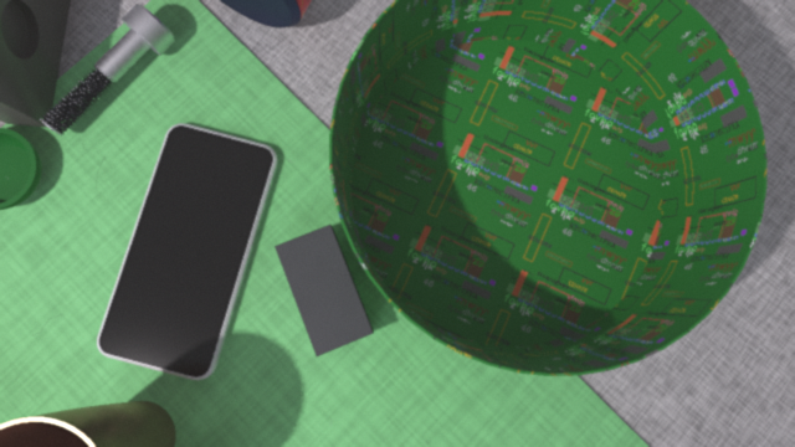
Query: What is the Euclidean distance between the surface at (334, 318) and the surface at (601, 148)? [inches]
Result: 8.2
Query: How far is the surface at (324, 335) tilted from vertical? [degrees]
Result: 90
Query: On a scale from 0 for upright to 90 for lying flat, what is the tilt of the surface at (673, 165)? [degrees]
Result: 6
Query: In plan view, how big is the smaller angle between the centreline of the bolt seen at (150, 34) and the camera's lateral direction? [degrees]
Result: 50
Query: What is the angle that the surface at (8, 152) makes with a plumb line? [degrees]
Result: 88
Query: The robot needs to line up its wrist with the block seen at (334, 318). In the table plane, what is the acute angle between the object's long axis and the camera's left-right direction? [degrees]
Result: 68
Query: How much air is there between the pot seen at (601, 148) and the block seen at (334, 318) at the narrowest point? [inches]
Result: 0.4
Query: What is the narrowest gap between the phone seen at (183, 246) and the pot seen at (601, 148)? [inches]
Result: 1.8
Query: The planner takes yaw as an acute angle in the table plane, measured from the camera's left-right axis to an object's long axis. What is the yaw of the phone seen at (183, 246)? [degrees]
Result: 75
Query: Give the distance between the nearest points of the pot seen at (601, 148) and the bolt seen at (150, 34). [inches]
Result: 5.2
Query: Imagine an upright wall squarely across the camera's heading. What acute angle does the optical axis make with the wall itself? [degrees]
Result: 8
